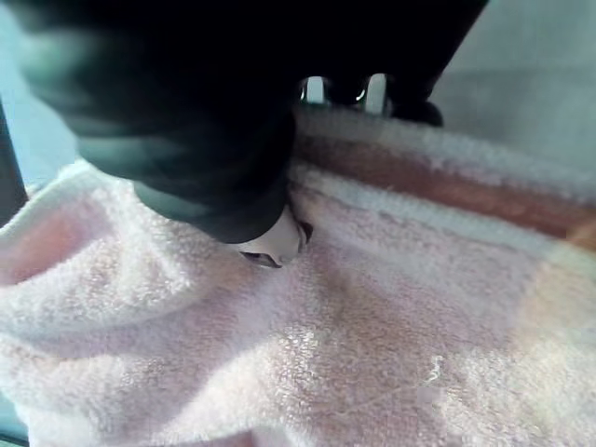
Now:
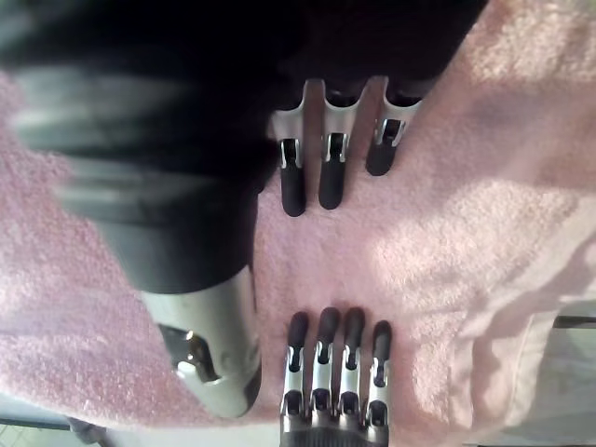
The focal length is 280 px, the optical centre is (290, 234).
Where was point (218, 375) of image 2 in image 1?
on the gripper
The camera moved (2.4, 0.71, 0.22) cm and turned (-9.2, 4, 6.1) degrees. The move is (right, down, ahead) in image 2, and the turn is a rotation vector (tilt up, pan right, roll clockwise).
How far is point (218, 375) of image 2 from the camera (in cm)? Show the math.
In image 1: it moves with the camera, so can't triangulate
Depth by eye ≈ 7.3 cm
